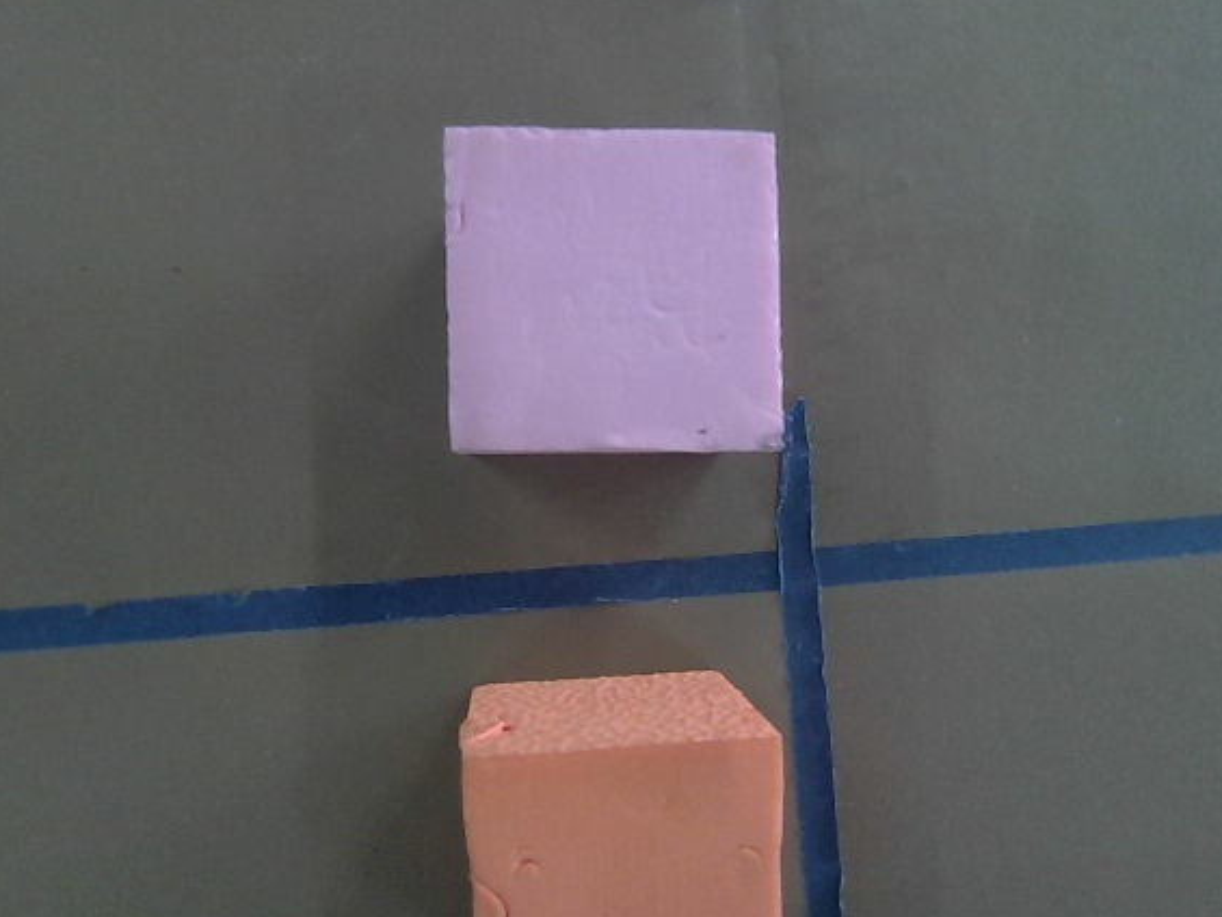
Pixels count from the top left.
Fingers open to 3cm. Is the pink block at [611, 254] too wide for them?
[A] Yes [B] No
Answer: A
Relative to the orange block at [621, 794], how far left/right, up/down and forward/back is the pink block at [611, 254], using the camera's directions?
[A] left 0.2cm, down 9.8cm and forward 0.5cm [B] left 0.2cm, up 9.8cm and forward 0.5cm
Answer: B
